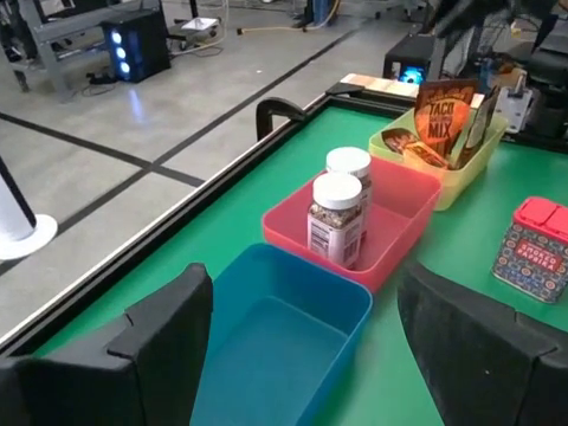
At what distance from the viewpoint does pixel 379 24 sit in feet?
17.014

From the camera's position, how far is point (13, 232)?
1819mm

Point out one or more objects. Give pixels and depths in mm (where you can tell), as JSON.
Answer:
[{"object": "orange-brown packets", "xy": [450, 113], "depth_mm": 573}, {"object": "pink tray", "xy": [406, 213]}, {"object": "translucent yellow plastic tray", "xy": [464, 162]}]

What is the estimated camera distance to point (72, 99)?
3.473 metres

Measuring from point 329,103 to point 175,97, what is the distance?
2.865m

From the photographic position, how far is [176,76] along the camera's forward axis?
3.846 m

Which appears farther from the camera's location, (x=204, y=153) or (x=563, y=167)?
(x=204, y=153)

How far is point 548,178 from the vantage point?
0.617 meters

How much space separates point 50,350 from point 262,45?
188.19 inches

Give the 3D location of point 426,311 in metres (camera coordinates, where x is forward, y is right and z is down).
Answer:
(0.090, 0.033, 0.023)

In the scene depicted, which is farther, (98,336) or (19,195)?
(19,195)

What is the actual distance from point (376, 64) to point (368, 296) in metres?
3.945

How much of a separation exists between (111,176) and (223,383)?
89.90 inches

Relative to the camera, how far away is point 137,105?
129.15 inches

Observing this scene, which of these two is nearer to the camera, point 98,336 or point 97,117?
point 98,336

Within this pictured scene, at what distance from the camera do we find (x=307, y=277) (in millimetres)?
377

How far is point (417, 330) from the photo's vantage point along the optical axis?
0.309 ft

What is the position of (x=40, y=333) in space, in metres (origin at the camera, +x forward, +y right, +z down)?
(0.375, -0.247, 0.122)
